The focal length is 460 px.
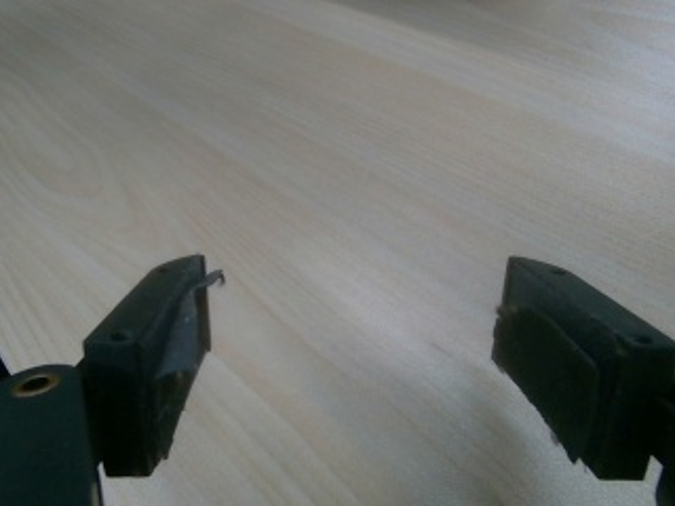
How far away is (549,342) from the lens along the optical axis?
0.080 meters

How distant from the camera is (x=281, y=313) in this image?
14.6 centimetres

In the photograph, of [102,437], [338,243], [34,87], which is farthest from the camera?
[34,87]

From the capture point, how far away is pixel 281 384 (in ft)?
0.438

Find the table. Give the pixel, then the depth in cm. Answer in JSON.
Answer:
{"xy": [393, 159], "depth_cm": 17.4}

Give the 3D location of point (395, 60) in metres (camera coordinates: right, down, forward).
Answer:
(0.025, -0.085, 0.204)

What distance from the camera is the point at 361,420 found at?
12.6 centimetres

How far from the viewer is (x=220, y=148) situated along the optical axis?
19.0 cm

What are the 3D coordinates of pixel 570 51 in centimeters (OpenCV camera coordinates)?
(9.4, -8.2, 19.0)

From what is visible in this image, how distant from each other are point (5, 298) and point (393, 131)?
16.1 cm

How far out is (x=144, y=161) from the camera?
0.635 ft

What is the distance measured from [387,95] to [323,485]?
0.485 ft

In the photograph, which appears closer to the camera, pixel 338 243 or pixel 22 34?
pixel 338 243

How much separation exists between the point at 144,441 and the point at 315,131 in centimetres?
14.4

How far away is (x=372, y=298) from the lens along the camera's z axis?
0.145 m

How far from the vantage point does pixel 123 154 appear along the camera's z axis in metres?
0.198

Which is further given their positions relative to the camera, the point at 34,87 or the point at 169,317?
the point at 34,87

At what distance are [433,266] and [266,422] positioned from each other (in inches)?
2.72
